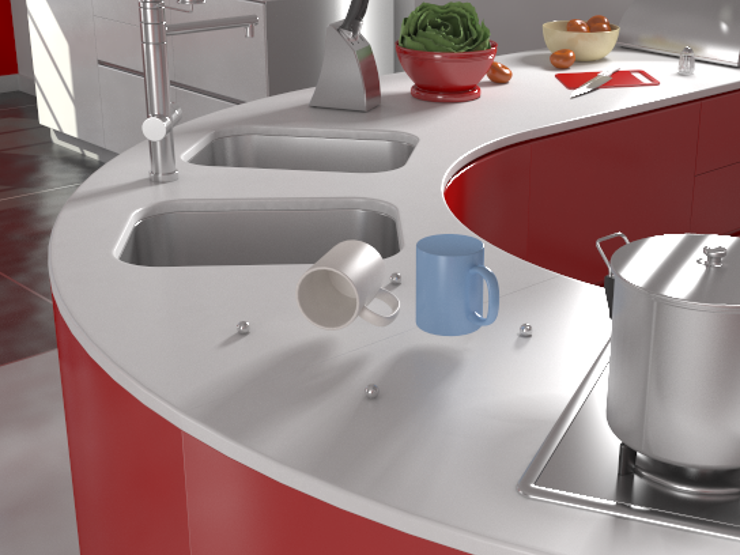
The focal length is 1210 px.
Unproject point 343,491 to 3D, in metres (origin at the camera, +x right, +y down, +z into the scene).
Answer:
(-0.02, 0.20, 1.13)

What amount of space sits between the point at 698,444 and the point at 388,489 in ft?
0.94

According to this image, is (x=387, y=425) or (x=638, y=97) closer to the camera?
(x=387, y=425)

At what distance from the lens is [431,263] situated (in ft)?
4.53

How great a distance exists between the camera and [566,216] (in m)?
2.58

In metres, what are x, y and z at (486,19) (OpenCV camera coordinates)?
(0.40, -0.88, 4.09)

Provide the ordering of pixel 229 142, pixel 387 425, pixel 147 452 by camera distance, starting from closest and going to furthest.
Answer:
pixel 387 425
pixel 147 452
pixel 229 142

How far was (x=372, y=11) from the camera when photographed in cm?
457

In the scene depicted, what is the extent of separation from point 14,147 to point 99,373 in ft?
15.0

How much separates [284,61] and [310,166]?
1986mm

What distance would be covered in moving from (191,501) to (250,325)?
261 millimetres

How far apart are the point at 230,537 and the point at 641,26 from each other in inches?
93.3

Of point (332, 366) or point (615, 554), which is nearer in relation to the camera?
point (615, 554)

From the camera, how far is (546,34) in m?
3.11

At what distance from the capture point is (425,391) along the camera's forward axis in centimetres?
132

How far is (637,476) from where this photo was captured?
113 cm

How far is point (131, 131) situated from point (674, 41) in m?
2.68

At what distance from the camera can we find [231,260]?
2.02 m

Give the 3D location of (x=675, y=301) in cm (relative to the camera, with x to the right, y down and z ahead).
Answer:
(26, 2, 102)

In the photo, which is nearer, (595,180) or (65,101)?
(595,180)

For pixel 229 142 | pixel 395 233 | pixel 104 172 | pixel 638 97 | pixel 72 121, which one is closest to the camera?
pixel 395 233

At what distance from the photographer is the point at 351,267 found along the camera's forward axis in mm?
1411

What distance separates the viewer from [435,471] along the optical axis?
3.79ft
